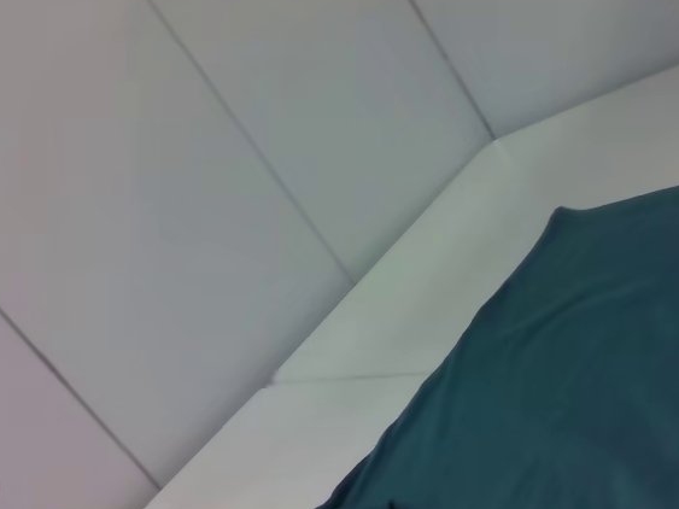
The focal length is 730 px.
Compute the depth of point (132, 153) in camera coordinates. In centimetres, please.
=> ~101.5 centimetres
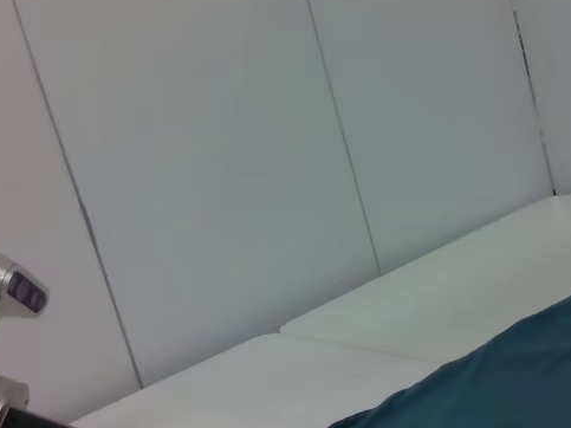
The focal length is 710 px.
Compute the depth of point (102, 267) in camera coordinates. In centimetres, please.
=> ~95.3 centimetres
